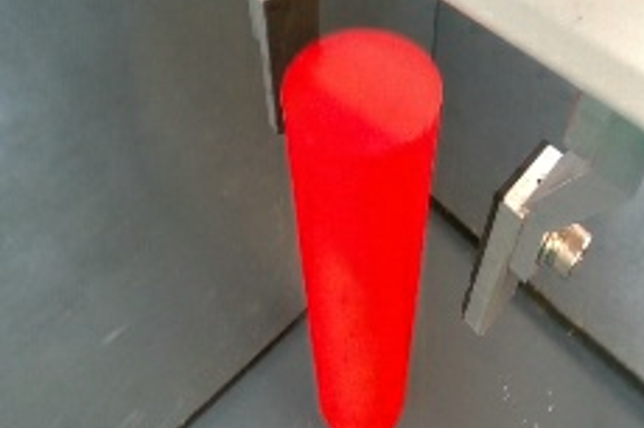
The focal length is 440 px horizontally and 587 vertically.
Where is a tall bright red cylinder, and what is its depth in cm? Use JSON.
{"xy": [362, 107], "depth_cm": 13.0}
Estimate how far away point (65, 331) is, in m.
0.209
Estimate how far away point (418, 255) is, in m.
0.163
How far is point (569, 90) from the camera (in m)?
0.266
